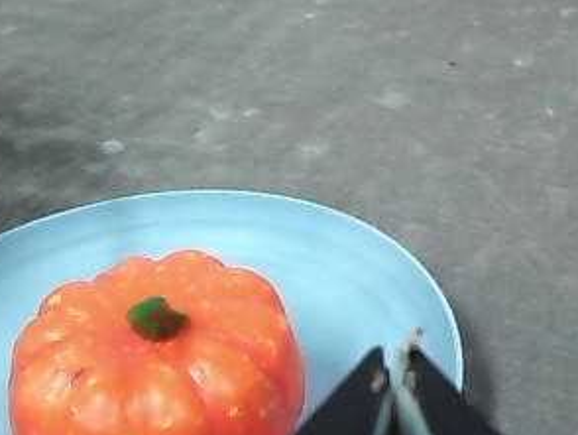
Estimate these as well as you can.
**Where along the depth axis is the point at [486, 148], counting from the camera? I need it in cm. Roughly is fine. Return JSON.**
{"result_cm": 42}

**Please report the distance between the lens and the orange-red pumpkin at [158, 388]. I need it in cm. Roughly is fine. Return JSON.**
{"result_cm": 23}

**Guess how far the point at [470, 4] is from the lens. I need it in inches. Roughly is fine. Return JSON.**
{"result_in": 23}

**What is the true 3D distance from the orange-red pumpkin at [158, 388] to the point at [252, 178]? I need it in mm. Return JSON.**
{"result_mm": 197}

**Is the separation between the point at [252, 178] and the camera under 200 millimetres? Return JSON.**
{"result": false}

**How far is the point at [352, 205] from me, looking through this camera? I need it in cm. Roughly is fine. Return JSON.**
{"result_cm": 39}

